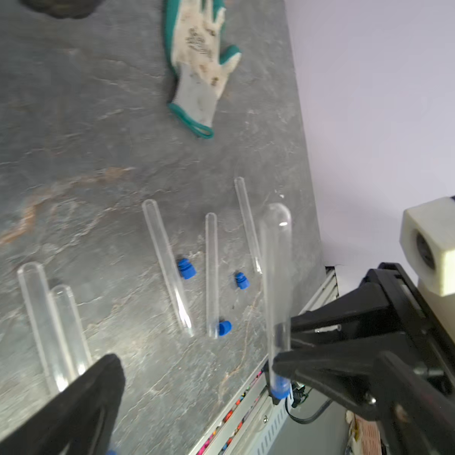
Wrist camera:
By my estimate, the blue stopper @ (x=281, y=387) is 15.1 centimeters from the camera.
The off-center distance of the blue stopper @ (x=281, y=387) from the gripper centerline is 2.4 centimeters to the right.
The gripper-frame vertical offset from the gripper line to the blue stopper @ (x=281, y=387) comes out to 6.1 centimeters down.
